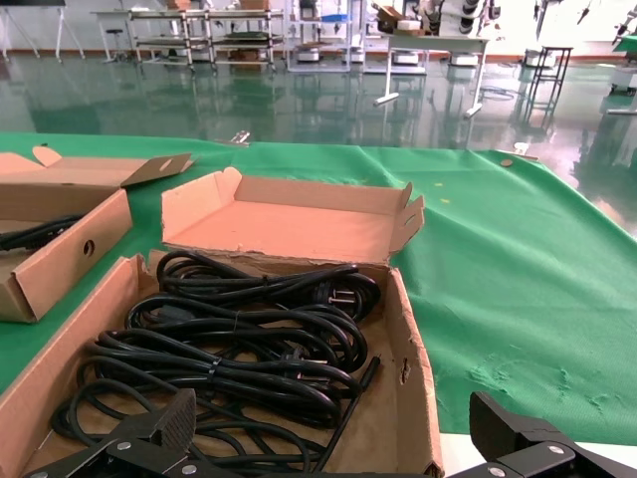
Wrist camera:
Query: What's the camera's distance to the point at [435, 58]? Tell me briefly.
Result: 5.02 meters.
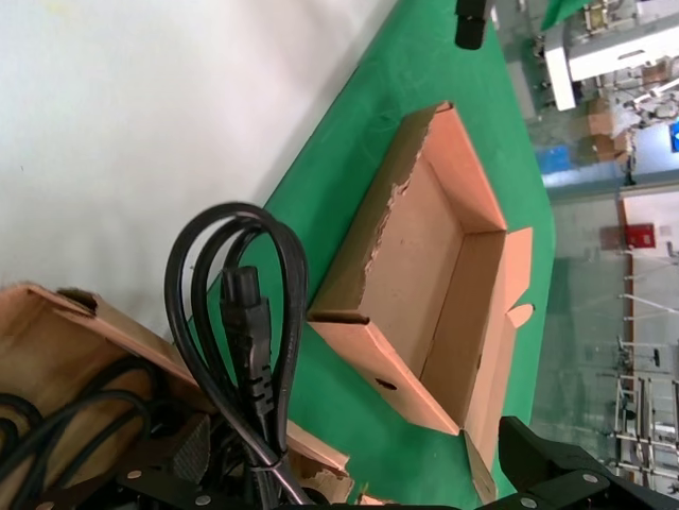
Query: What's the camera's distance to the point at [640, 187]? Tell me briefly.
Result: 6.27 meters.
